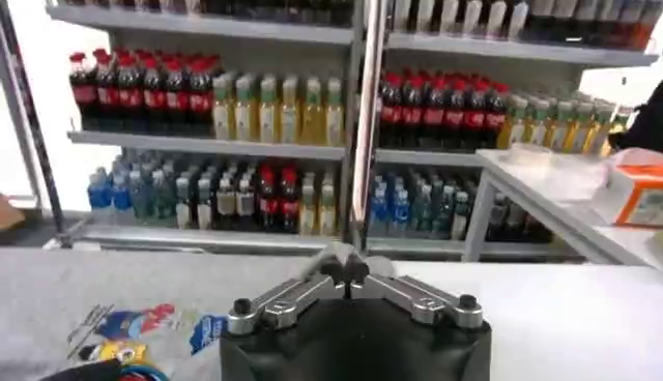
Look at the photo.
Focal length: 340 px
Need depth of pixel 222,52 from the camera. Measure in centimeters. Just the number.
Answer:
130.7
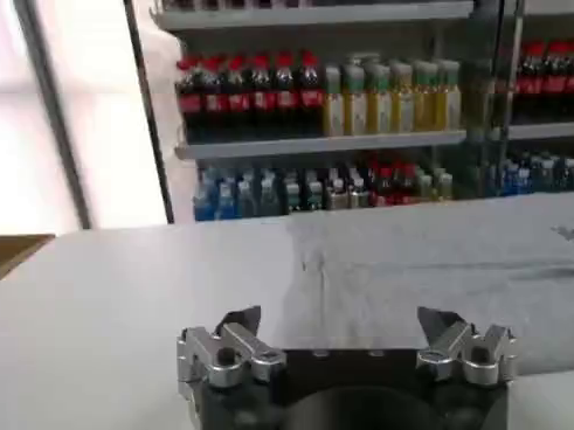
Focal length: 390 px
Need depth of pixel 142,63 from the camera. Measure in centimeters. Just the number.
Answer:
101.0
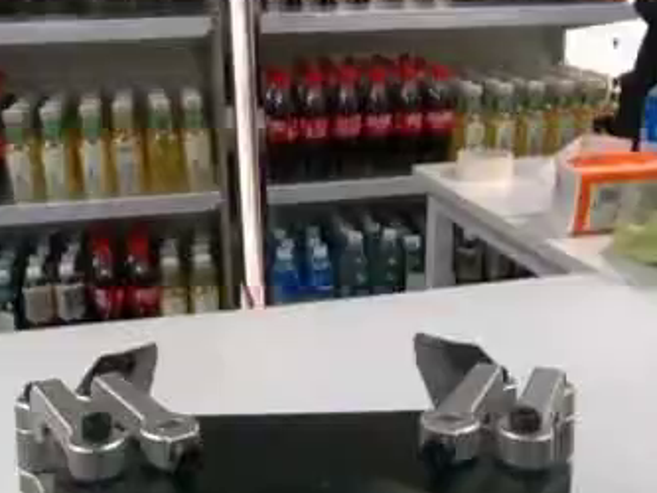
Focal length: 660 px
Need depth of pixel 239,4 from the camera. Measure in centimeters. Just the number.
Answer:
116.0
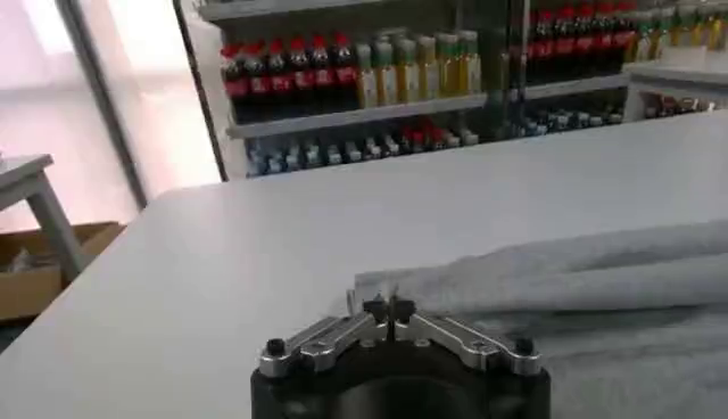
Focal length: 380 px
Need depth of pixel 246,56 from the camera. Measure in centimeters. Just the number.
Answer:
119.3
